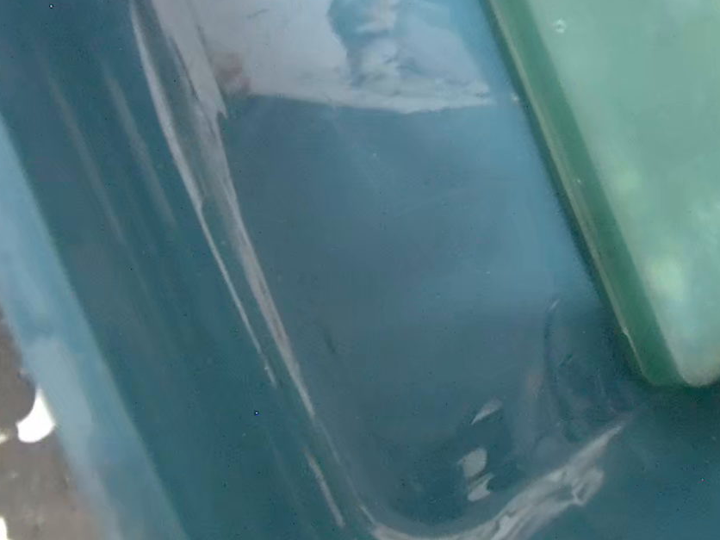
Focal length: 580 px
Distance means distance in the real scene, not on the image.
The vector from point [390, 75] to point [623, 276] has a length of nine centimetres.
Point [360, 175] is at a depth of seventeen centimetres.
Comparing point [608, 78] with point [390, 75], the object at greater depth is point [390, 75].
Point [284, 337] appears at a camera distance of seventeen centimetres.
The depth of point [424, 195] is seventeen centimetres.
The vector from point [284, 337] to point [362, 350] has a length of two centimetres.
